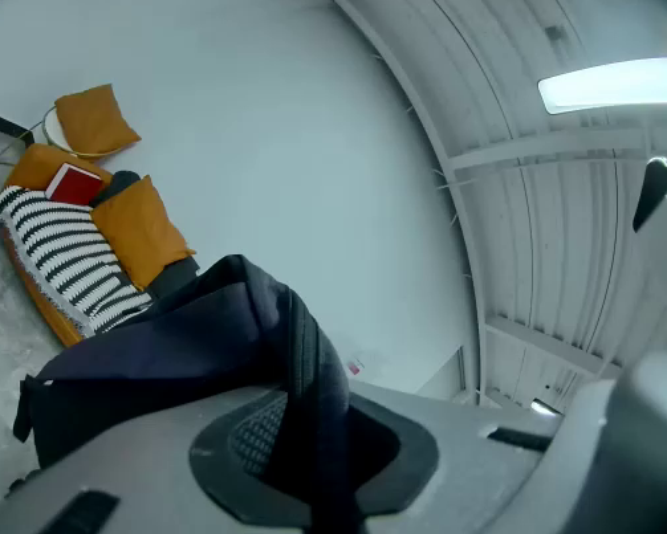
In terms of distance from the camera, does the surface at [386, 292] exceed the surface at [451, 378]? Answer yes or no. No.
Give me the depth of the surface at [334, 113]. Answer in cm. It's 132 centimetres away.
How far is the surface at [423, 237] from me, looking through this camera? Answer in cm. Depth: 186 centimetres.
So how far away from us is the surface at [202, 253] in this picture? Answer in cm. The camera is 110 centimetres from the surface at [202, 253].
